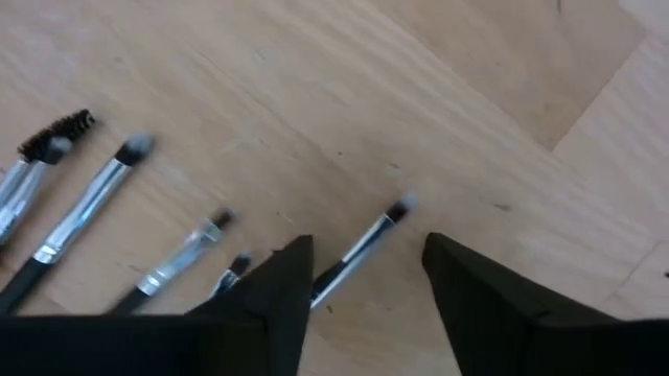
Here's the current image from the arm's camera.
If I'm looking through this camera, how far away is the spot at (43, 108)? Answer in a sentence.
Its depth is about 0.09 m.
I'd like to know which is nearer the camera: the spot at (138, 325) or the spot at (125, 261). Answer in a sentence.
Pretty sure it's the spot at (138, 325).
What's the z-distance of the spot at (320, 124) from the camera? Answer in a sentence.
Its depth is about 0.09 m.
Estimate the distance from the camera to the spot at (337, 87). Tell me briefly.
Roughly 0.09 m.
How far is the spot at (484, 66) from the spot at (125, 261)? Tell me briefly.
About 0.11 m, straight-line.
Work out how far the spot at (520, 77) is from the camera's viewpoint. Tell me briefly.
Looks like 0.09 m.
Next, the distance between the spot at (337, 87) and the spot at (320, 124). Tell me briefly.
approx 0.01 m
